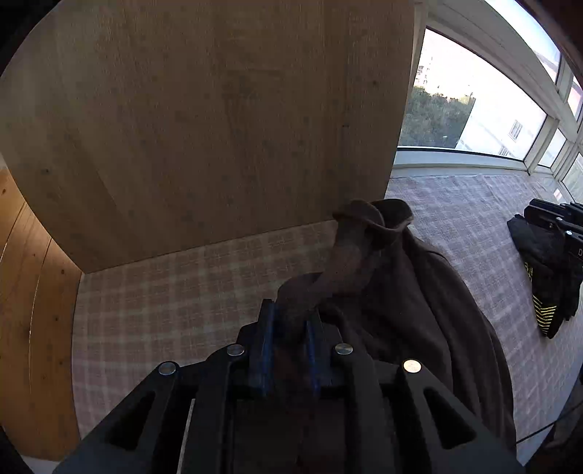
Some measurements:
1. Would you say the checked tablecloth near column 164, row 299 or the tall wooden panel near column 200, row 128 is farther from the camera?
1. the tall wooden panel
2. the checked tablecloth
2.
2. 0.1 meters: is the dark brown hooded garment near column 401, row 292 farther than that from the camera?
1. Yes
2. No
1.
